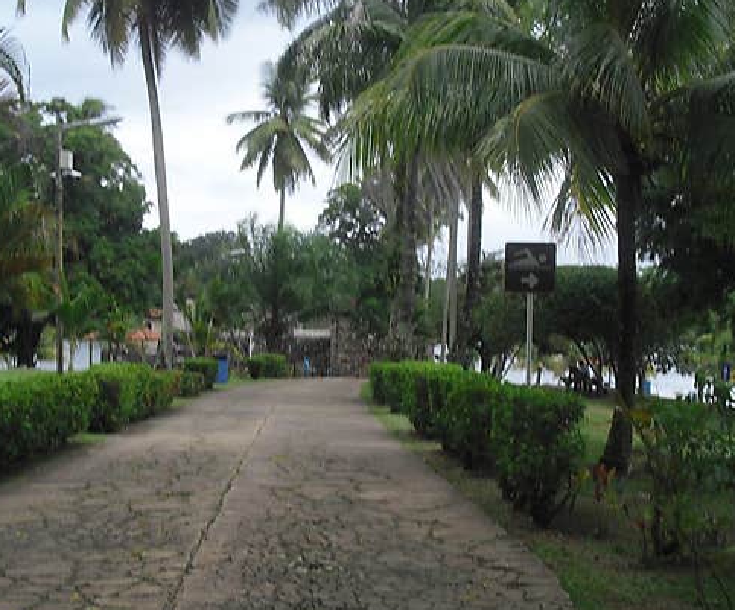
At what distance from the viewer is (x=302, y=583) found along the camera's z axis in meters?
5.75

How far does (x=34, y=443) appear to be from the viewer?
10477 millimetres

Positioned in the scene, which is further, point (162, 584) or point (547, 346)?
point (547, 346)

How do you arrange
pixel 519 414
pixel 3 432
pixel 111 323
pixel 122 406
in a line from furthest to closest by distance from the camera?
pixel 111 323 > pixel 122 406 > pixel 3 432 > pixel 519 414

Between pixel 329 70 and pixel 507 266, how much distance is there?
10031 mm

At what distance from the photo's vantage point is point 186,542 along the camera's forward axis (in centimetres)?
676

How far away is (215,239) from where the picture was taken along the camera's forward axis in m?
74.8

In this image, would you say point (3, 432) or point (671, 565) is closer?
point (671, 565)

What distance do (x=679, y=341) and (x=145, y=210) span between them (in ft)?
66.6

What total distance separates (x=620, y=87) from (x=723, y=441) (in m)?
4.10

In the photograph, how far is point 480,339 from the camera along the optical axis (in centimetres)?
3361

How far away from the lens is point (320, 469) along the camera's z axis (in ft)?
35.5

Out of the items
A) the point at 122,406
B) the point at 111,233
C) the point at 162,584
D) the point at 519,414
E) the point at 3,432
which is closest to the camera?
the point at 162,584

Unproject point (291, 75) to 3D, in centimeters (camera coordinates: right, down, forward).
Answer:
(-186, -549, 2488)

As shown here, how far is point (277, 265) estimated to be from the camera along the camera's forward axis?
39956 millimetres

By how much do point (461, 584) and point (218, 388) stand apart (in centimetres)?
2433

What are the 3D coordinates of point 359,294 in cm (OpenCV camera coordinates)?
(-37, -44, 4517)

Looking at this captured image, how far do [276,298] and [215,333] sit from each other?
4231mm

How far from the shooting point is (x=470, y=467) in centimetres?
1088

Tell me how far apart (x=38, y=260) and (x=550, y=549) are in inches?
383

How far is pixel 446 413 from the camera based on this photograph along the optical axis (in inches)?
473

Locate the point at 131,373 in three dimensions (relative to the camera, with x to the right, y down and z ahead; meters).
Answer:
(-3.91, 1.13, 16.50)
